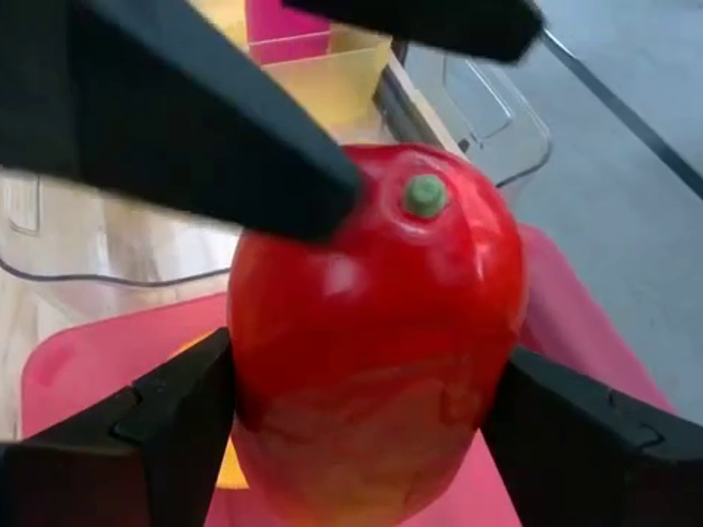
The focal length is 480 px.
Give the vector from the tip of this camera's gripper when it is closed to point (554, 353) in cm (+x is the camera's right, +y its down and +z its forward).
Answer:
(10.6, 2.9, 15.2)

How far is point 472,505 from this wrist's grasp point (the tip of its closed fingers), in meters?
0.14

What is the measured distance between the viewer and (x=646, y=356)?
129.1 centimetres

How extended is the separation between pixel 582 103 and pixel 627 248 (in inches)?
27.24

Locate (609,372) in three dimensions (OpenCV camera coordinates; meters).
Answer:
(0.120, 0.051, 0.231)

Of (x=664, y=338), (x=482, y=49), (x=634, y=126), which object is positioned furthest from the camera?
(x=634, y=126)

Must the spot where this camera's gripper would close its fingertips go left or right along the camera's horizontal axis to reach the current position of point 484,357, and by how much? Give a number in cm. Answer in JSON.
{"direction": "right", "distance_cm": 2.0}

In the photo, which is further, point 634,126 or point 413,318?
point 634,126

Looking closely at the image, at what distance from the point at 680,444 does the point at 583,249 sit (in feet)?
5.10

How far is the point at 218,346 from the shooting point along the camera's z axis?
9.1 centimetres

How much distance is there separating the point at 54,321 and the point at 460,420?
269mm

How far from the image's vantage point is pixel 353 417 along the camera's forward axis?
76 millimetres

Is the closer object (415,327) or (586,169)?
(415,327)

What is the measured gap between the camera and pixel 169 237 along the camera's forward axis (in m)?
0.31

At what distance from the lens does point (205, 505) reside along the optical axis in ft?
0.27

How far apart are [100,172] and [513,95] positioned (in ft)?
0.79

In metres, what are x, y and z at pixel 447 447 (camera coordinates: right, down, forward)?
(0.017, 0.032, 0.084)

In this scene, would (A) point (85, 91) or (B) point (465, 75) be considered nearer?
(A) point (85, 91)

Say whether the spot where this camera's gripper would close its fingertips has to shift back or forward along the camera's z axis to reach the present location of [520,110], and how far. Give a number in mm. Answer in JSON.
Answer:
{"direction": "forward", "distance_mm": 139}

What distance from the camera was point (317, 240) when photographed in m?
0.06

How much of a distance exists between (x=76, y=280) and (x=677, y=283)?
1599 millimetres

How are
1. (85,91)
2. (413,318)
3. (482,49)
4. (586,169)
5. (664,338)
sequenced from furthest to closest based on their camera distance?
1. (586,169)
2. (664,338)
3. (482,49)
4. (413,318)
5. (85,91)

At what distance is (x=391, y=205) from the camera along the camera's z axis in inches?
2.70

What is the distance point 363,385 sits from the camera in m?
0.07

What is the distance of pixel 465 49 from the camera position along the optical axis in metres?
0.12

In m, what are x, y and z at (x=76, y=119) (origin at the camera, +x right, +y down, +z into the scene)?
(-0.031, -0.016, 0.050)
